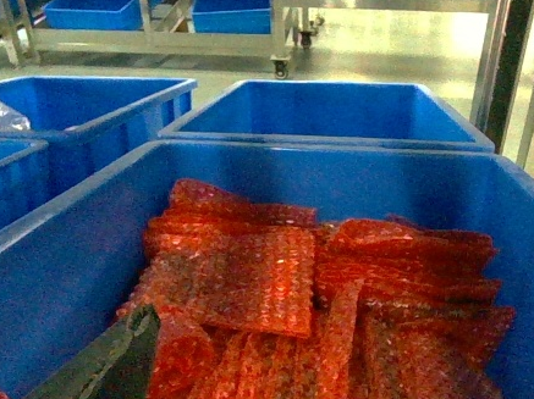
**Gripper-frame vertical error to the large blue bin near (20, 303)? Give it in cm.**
down by 10.9 cm

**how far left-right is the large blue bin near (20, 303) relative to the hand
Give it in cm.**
left by 17.3 cm

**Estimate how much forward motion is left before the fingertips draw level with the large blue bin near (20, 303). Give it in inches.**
5.3 in

